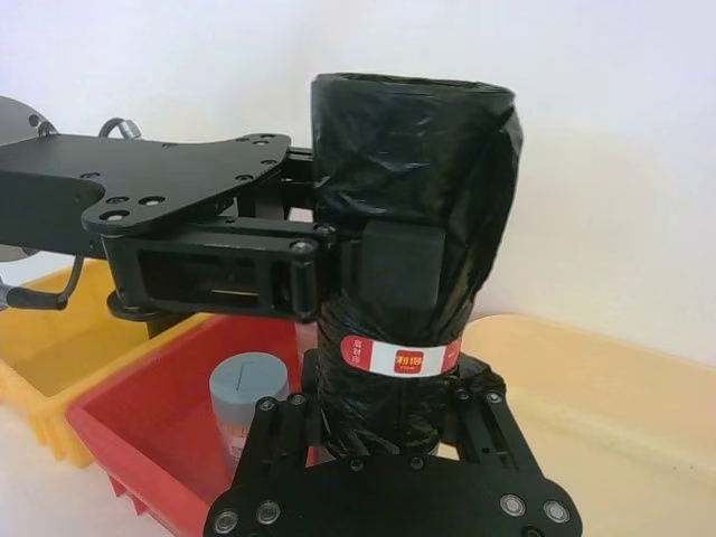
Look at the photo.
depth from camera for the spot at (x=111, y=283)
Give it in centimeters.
46.3 cm
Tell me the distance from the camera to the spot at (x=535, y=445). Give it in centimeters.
34.3 cm
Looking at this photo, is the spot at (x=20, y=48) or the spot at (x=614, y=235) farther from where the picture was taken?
The spot at (x=20, y=48)
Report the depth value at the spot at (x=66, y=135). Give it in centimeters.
16.0 cm
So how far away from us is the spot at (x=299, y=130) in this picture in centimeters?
41.0 cm
